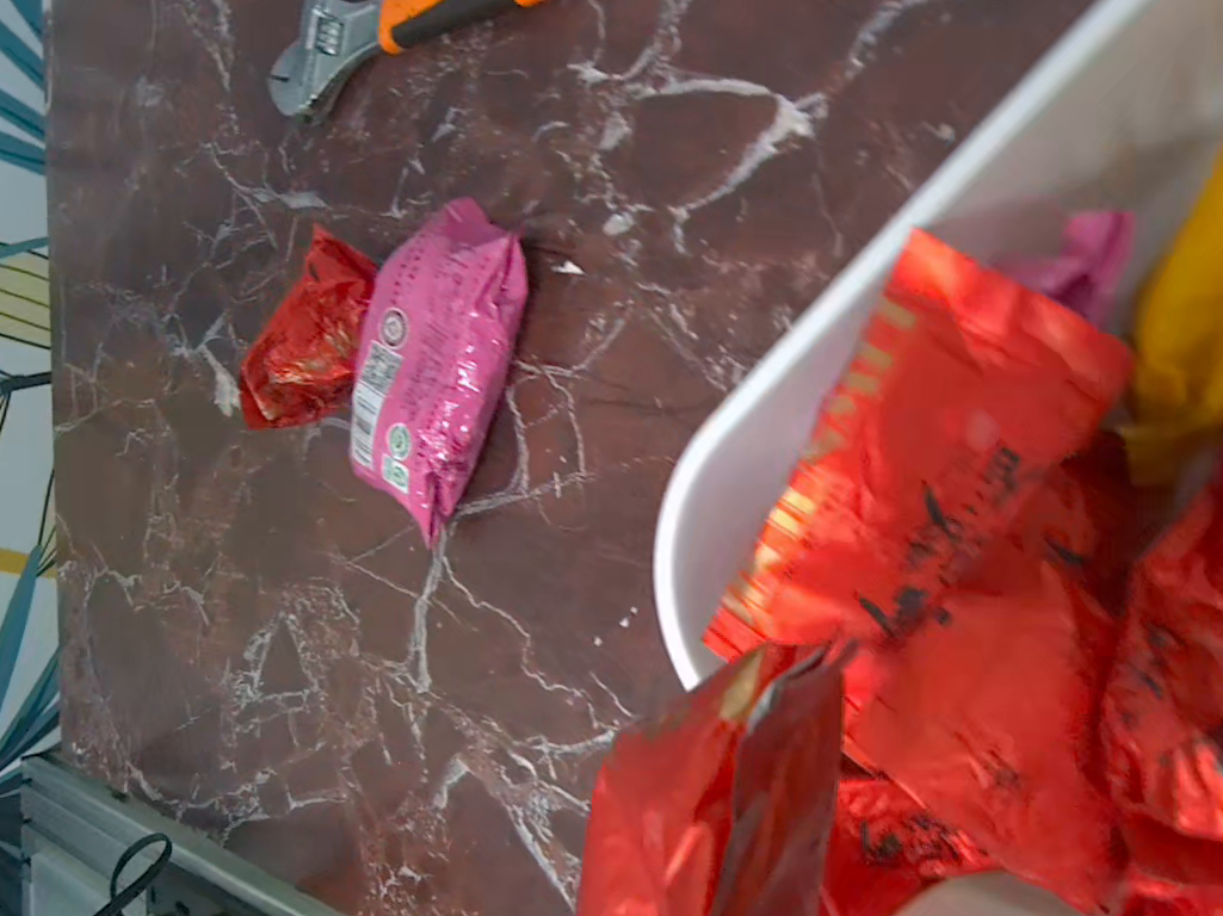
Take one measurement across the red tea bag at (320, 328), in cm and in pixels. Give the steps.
True span ≈ 8.4 cm
Edge pixels: (267, 427), (361, 253)
Span in pixels = √((361 − 267)² + (427 − 253)²) = 198 px
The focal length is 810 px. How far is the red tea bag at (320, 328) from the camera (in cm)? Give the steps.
Distance from the camera = focal length × true span ÷ span in pixels = 810 × 8.4 ÷ 198 = 34.4 cm
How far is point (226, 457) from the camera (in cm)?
45.0
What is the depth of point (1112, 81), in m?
0.167
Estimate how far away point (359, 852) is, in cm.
40.7
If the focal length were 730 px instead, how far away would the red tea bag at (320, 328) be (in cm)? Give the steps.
Distance from the camera = focal length × true span ÷ span in pixels = 730 × 8.4 ÷ 198 = 31.0 cm
